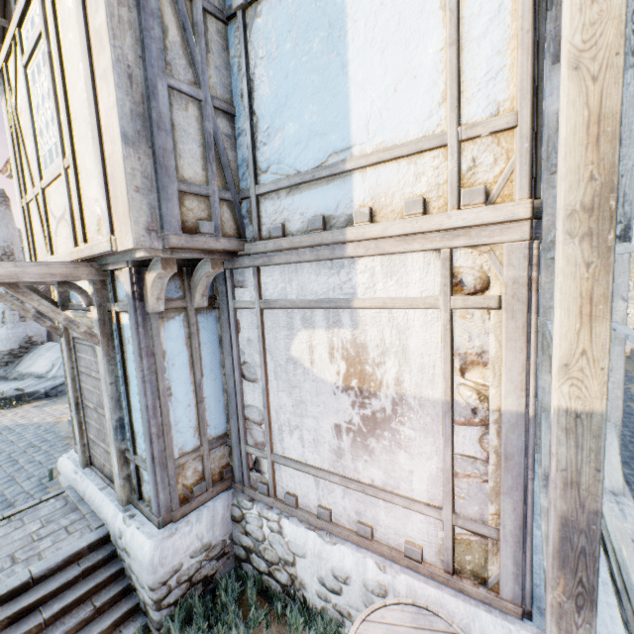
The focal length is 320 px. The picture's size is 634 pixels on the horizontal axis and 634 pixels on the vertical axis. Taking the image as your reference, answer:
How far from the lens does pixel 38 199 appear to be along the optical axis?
432cm

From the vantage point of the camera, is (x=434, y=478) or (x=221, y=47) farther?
(x=221, y=47)

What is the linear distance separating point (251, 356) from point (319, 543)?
2104 millimetres

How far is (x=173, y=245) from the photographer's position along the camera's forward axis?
289 centimetres

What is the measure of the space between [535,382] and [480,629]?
2000 mm

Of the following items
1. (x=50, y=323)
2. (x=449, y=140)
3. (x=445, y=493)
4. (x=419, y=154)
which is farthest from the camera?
(x=50, y=323)

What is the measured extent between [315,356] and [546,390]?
11.1 feet

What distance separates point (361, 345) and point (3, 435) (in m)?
10.8

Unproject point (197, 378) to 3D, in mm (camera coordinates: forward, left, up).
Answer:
(3771, 1420, -737)

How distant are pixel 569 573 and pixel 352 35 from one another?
4272 millimetres

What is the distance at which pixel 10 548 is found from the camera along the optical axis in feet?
12.1

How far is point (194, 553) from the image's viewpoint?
11.8ft

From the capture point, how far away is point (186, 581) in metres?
3.54

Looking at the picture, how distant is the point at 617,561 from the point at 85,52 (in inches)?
263

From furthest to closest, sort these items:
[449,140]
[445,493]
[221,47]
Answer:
[221,47], [445,493], [449,140]

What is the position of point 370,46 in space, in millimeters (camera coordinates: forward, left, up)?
(2549, -434, 2178)

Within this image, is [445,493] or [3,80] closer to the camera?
[445,493]

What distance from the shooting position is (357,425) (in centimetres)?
306

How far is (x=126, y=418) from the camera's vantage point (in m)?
3.84

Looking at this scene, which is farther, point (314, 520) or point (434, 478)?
point (314, 520)

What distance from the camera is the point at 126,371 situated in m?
3.64

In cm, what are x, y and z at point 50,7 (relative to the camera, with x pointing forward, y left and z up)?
(312, 262, 304)

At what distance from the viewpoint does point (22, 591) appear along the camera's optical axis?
10.6 ft
